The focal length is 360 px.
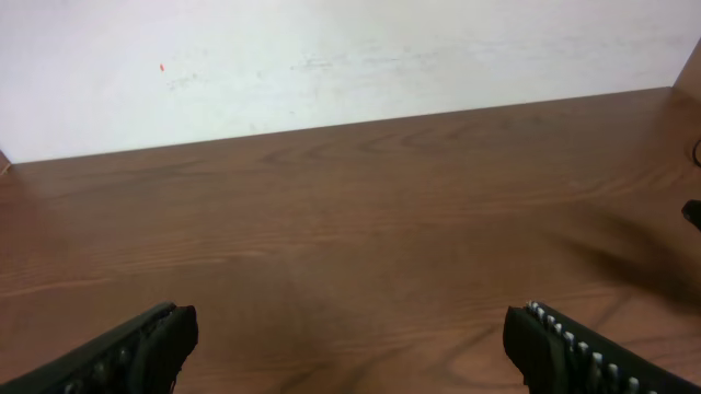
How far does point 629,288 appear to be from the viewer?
48.9 centimetres

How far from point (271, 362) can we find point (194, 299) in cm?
14.8

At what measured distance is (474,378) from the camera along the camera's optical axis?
1.320 feet

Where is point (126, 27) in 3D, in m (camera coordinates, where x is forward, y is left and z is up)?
(0.619, 0.399, 0.298)

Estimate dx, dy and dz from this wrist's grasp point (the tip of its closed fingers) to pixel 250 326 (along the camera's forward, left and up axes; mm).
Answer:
(358, 131, -132)

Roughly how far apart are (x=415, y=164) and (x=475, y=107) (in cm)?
29.3

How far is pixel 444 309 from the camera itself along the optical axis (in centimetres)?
46.8

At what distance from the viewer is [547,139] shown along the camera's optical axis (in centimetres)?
77.3

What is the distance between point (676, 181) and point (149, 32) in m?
1.01

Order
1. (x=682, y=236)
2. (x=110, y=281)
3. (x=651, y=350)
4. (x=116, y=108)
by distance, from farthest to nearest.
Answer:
(x=116, y=108) > (x=682, y=236) > (x=110, y=281) > (x=651, y=350)

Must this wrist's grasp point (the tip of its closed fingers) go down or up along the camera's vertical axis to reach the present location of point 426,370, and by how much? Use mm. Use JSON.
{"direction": "down", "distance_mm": 167}

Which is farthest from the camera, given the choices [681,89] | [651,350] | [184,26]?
[681,89]

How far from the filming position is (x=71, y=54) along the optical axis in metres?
0.63

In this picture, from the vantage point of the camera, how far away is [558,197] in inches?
24.83

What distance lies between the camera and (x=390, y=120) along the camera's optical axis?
2.762 ft

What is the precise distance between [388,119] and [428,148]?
14.6 cm

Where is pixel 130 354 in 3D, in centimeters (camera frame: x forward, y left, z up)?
(6.8, 4.3, -3.0)

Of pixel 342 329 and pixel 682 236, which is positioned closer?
pixel 342 329

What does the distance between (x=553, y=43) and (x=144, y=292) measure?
0.95m

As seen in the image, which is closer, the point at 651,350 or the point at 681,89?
the point at 651,350

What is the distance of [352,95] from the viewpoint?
789mm

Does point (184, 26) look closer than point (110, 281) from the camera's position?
No

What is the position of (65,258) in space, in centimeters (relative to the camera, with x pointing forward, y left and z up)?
(53.9, 44.2, -9.4)

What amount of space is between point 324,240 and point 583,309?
370 millimetres

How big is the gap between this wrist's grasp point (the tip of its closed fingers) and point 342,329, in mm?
378

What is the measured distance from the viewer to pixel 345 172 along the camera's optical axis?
69.2 cm

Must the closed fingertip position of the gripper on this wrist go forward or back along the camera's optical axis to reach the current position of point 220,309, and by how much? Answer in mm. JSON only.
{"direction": "forward", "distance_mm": 377}
